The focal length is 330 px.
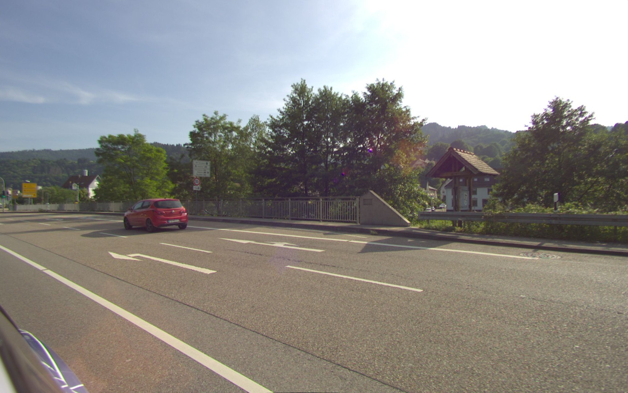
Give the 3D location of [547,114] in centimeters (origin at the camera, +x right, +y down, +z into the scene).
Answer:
(1631, -540, 2231)

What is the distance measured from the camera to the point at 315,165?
1139 inches

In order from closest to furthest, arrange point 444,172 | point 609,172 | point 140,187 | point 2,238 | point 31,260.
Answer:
point 31,260 → point 444,172 → point 2,238 → point 609,172 → point 140,187

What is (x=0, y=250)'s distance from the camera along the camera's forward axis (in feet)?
34.5

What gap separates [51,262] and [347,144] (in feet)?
80.0

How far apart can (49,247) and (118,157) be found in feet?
109

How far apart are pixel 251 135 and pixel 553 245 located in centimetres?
2779

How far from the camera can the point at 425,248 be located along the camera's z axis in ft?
28.9

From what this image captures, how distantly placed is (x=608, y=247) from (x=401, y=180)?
14135 millimetres

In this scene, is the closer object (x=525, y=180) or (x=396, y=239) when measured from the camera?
(x=396, y=239)

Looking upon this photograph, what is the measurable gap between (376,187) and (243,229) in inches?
422

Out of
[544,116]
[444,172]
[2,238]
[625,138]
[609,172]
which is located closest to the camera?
[444,172]

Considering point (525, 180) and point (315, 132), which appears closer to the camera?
point (525, 180)

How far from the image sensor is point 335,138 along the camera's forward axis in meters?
25.7

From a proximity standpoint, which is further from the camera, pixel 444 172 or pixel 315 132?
pixel 315 132

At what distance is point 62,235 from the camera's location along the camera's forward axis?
14.8 metres

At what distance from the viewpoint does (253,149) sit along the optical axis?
31.2 metres

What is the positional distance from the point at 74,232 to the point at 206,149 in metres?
21.7

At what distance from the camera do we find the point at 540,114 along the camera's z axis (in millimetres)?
22162

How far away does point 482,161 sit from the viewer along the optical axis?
12849 mm

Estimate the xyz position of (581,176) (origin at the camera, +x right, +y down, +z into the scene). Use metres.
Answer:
(16.52, -1.13, 19.81)

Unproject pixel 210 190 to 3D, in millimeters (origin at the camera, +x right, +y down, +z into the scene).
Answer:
(-11398, -577, 37801)

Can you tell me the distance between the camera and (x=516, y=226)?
34.6 feet
